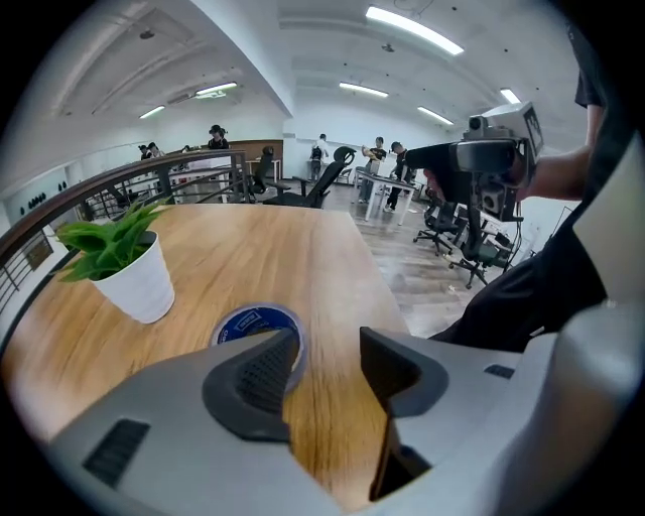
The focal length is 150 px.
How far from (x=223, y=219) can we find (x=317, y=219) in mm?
302

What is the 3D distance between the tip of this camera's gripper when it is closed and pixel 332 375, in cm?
8.0

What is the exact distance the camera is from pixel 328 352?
161 millimetres

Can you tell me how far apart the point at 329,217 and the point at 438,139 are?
277.48 inches

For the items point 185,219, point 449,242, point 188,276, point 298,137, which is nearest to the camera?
point 188,276

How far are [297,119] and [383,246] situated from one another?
473.9 centimetres

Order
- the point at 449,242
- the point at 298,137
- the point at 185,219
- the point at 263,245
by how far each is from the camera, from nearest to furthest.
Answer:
the point at 263,245 < the point at 185,219 < the point at 449,242 < the point at 298,137

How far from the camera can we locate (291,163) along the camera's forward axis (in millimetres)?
4579

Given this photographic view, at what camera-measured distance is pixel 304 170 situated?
474.7 cm

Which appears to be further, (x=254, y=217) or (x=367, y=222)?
(x=367, y=222)

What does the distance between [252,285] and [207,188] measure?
298.3 cm

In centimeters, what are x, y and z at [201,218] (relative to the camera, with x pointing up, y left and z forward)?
(12.6, 39.9, 40.9)

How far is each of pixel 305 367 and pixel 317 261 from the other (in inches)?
7.62

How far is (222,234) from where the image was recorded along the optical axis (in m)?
0.343

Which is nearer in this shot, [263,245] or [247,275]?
[247,275]

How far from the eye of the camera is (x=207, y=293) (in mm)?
198

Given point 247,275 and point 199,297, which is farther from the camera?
point 247,275

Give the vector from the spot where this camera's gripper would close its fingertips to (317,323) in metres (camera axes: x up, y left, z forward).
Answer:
(-0.034, 0.015, 0.082)

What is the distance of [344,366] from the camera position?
5.86 inches

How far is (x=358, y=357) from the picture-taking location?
0.158 metres

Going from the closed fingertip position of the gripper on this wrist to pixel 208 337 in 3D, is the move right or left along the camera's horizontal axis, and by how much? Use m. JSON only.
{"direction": "left", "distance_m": 0.150}

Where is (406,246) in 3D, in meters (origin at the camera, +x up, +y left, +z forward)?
(0.152, -1.201, 2.037)

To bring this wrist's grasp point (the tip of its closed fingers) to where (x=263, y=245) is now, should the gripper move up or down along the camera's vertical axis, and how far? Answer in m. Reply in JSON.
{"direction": "up", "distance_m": 0.079}

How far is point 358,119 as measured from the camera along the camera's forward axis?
12.376 feet

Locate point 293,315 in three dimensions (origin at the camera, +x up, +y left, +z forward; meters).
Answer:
(-0.060, 0.030, 0.147)

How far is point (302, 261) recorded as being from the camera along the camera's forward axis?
29.5cm

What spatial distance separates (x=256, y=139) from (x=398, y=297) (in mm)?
5722
